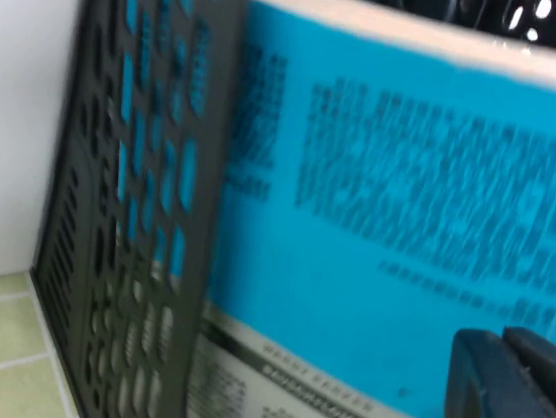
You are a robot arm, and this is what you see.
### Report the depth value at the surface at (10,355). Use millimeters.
Looks like 364mm.

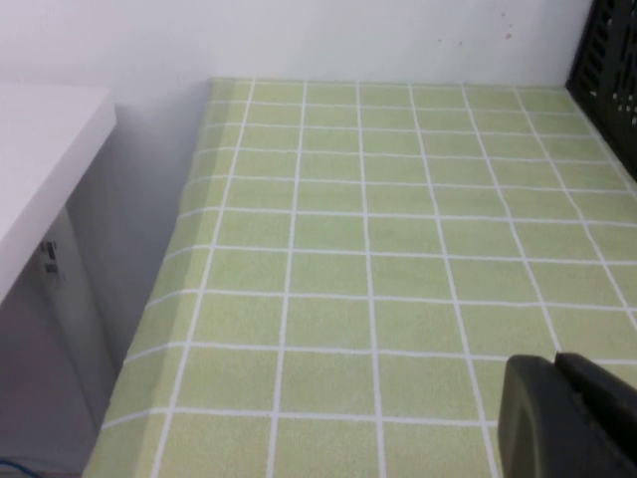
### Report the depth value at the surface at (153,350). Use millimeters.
Looks like 311mm.

